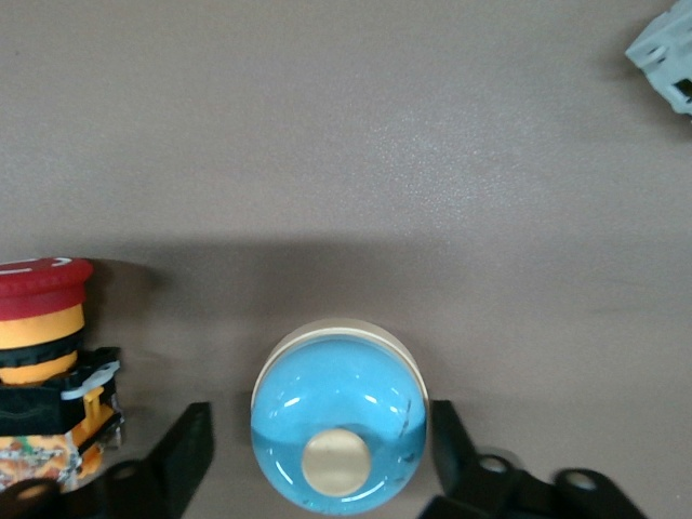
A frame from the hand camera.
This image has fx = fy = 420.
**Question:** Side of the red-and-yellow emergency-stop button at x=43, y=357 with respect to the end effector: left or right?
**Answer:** Left.

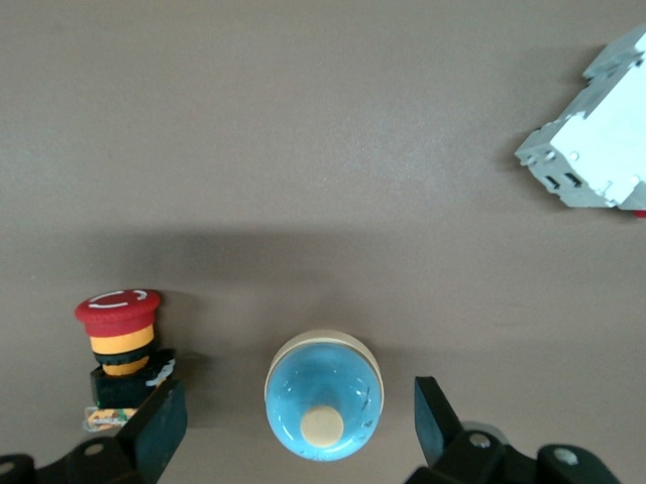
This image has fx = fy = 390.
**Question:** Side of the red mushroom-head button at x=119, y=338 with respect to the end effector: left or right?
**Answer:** Left.

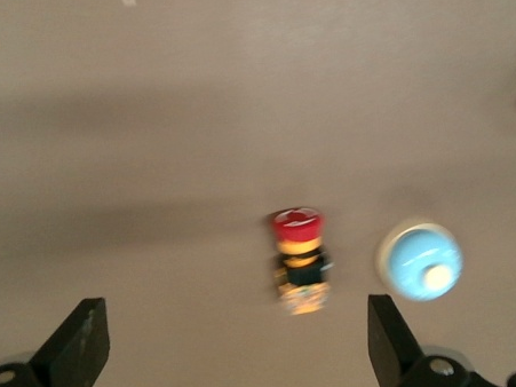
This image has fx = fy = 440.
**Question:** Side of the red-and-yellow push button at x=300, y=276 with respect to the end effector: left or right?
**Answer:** Right.

